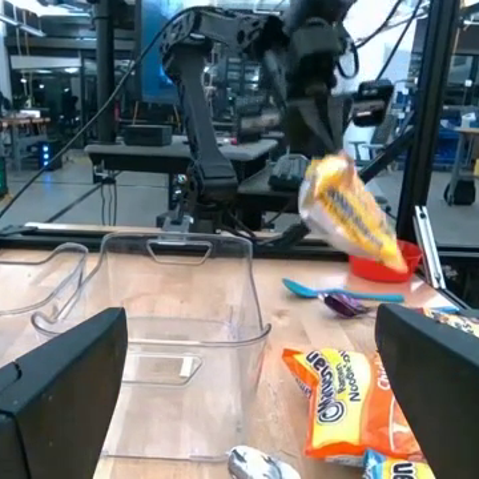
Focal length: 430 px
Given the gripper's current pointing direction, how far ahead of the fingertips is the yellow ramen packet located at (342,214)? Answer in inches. roughly 12.2 inches
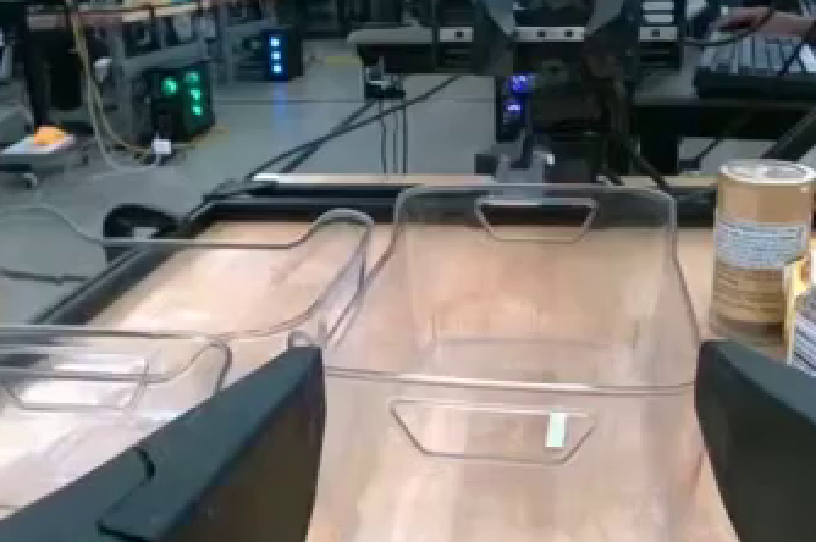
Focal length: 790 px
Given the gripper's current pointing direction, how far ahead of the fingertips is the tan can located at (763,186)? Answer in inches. roughly 14.8 inches
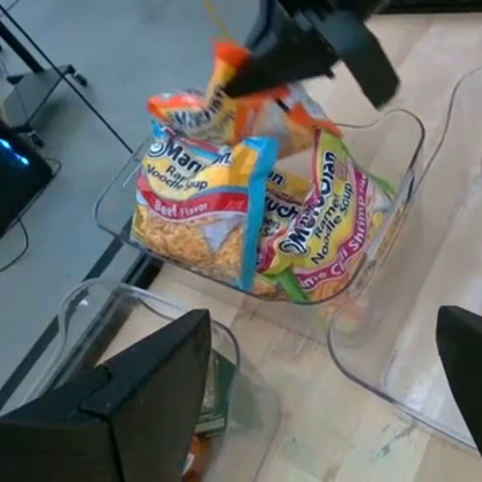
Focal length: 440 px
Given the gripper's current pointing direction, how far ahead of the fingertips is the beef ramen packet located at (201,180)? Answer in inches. roughly 9.4 inches
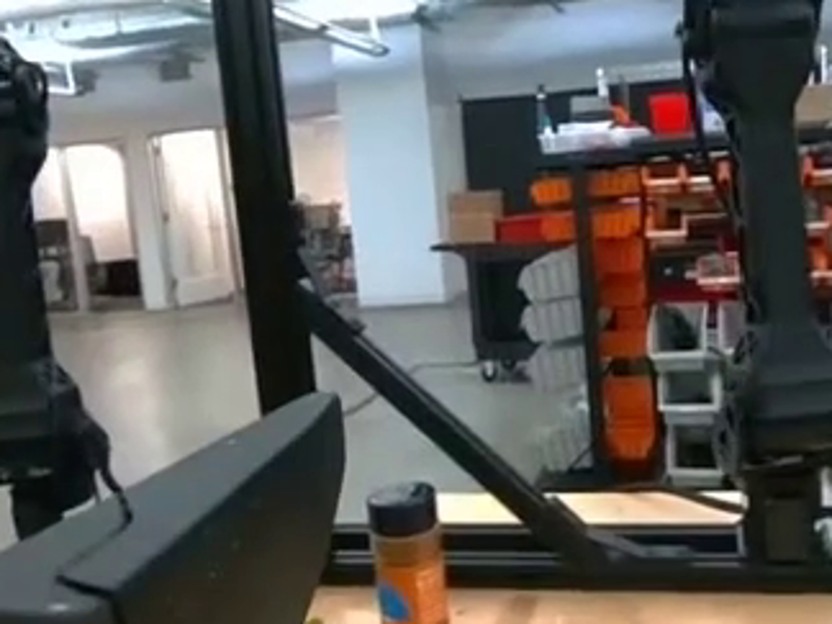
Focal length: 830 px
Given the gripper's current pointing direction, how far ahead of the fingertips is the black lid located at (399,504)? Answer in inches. roughly 13.5 inches
